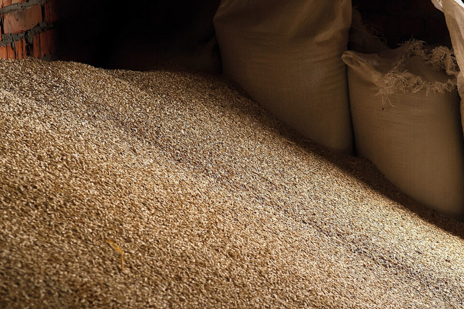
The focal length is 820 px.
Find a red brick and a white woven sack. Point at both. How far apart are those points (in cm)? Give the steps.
Red brick: at (22, 20), depth ~ 343.2 cm
White woven sack: at (412, 124), depth ~ 346.2 cm
Offset across the image ~ 168.8 cm
Depth offset = 346.2 - 343.2 = 3.0 cm
Distance = sqrt(offset across the image**2 + depth offset**2) = sqrt(168.8**2 + 3.0**2) = 168.8 cm
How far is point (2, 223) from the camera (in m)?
2.44
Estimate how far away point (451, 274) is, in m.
3.08
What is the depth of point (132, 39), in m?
4.00
